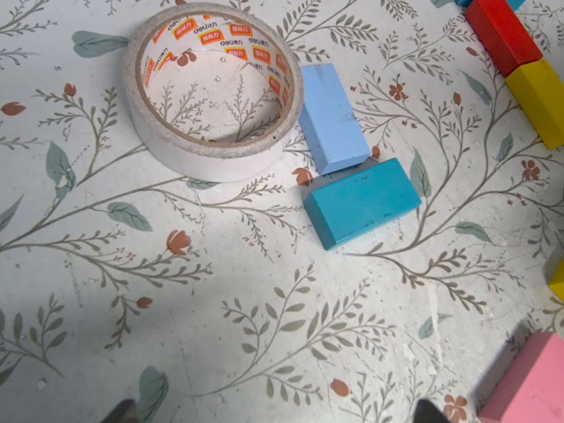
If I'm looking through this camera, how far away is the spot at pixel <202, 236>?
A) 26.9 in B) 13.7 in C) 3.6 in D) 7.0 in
D
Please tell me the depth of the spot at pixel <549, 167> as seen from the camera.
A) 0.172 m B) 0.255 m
B
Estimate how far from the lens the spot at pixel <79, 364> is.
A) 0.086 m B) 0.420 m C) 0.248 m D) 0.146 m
D
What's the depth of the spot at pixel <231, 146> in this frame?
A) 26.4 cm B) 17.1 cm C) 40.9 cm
B
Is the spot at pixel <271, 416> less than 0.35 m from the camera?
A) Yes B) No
A
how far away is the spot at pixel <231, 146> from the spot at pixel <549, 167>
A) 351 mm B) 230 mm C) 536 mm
B
